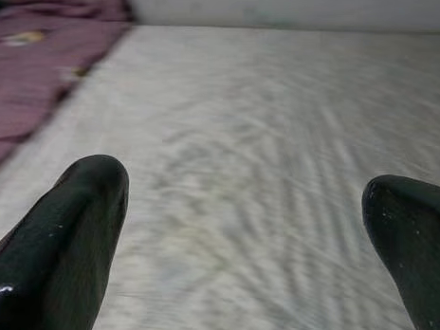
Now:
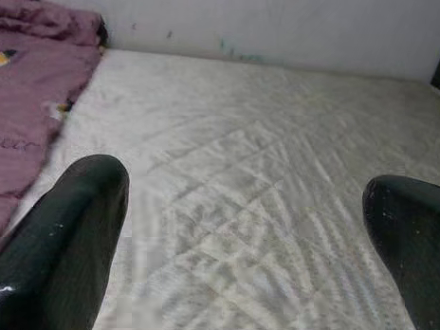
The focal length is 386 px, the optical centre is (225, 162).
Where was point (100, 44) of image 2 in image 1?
[127, 19]
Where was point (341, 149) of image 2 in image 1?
[359, 99]
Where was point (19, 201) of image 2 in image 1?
[16, 145]
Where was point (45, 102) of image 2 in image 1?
[58, 67]
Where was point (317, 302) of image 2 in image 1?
[286, 234]
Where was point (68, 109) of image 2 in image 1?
[82, 74]
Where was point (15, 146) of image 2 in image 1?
[26, 102]
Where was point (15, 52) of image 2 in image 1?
[46, 31]
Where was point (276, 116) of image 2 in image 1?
[293, 72]
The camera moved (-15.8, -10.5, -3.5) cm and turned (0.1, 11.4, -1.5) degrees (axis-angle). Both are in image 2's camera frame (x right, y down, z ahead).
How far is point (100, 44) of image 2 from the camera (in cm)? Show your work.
Match in image 1: (127, 19)
Lens distortion: small
Without the rotation = (127, 19) rotated by (-0.1, -11.4, 1.5) degrees = (44, 5)
Parallax in x = 44 - 100 = -56 px
Pixels from centre = 44 - 225 = -181 px
Depth = (focal length · move right - pixels from centre · move ahead) / parallax = (386 · (-15.8) - (-181) · (-3.5)) / (-56) = (-6098.8 - 633.5) / (-56) = -6732.3 / (-56) = 120.2 cm
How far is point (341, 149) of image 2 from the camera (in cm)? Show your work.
Match in image 1: (359, 99)
Lens distortion: small
Without the rotation = (359, 99) rotated by (-0.1, -11.4, 1.5) degrees = (279, 105)
Parallax in x = 279 - 341 = -62 px
Pixels from centre = 279 - 225 = 54 px
Depth = (focal length · move right - pixels from centre · move ahead) / parallax = (386 · (-15.8) - 54 · (-3.5)) / (-62) = (-6098.8 - (-189)) / (-62) = -5909.8 / (-62) = 95.3 cm
